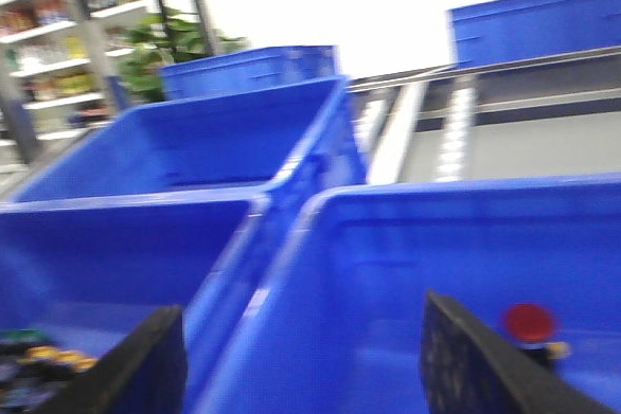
Determine the vertical component, in the gripper camera image, of the large bright-blue plastic crate at (x=317, y=382)'s offset from the gripper's pointing line.
Down 22.4cm
How deep is the large bright-blue plastic crate at (x=317, y=382) relative to the fingertips, in the gripper's pointing direction?
25.3cm
Which direction and how far sideways to align the fingertips with the large bright-blue plastic crate at (x=317, y=382)?
Right 1.7cm
